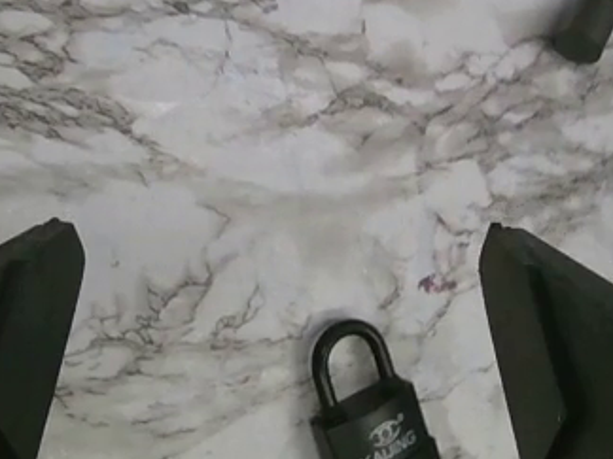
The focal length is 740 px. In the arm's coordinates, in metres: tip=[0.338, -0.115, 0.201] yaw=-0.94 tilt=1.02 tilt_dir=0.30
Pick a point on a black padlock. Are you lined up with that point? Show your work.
Black padlock: pixel (379, 454)
Where the gripper would land if it went straight down: (91, 220)
Offset right in the picture: about 0.129 m
Offset up in the picture: about -0.112 m
Picture right, in the arm's axes = (cos(yaw), sin(yaw)) = (cos(-0.94), sin(-0.94)) = (0.590, -0.808)
Picture up, in the arm's axes = (-sin(yaw), cos(yaw)) = (0.808, 0.590)
Move = offset right * picture right + offset up * picture up = 0.129 * (0.590, -0.808) + (-0.112) * (0.808, 0.590) = (-0.014, -0.170) m
Goal = tip + move = (0.338, -0.115) + (-0.014, -0.170) = (0.324, -0.285) m
Length of the move = sqrt((-0.014)^2 + (-0.170)^2) = 0.171 m
Lined up (within 0.02 m)? 0.171 >= 0.02, so no
